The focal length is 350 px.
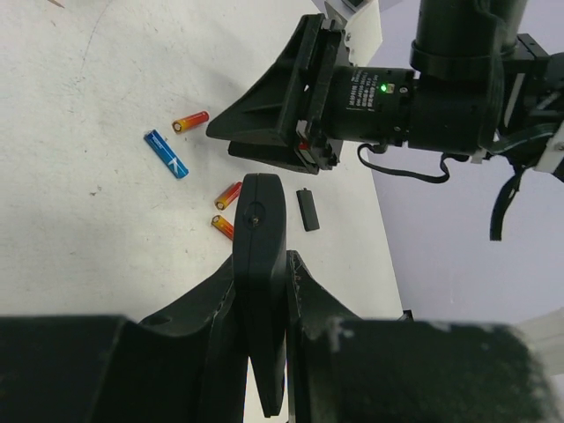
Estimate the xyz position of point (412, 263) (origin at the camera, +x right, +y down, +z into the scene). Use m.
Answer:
(0.306, 0.110, 0.796)

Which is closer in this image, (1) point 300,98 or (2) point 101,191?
(2) point 101,191

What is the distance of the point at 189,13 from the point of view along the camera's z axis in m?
0.352

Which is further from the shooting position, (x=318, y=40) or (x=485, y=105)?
(x=318, y=40)

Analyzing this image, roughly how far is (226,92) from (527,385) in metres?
0.386

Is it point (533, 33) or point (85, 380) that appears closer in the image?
point (85, 380)

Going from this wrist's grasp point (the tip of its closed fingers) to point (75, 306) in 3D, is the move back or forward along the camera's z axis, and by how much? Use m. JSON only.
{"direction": "forward", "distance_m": 0.047}

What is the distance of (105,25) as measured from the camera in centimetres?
25.9

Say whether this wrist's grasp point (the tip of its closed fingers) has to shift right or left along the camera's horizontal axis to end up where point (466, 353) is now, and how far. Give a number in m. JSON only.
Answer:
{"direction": "right", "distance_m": 0.022}

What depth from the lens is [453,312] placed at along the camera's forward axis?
75.1cm

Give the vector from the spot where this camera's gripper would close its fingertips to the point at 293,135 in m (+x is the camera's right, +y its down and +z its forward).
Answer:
(0.015, -0.077, 0.111)

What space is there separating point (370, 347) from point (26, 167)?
0.727 feet

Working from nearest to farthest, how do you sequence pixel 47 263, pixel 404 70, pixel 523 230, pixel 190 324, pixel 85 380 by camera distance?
pixel 85 380
pixel 190 324
pixel 47 263
pixel 404 70
pixel 523 230

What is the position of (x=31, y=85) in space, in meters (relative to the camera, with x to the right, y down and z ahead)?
(-0.148, -0.077, 0.203)

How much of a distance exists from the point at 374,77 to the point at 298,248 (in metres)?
0.240

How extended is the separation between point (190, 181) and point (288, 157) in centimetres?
8.7

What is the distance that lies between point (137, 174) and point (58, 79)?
0.075 meters

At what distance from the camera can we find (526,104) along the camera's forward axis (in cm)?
20.7

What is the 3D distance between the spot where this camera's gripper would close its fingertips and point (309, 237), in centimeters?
32.2

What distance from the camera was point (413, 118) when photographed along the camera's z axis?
234mm

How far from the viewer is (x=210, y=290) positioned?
0.095 m

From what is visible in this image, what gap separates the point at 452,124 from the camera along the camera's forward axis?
0.224m

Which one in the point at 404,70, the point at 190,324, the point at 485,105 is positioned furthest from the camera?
the point at 404,70

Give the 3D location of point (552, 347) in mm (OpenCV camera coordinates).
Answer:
(292, 142, 367)

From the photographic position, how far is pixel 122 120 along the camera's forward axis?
253 mm

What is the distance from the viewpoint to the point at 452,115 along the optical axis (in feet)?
0.729

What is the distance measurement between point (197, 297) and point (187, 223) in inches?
8.01
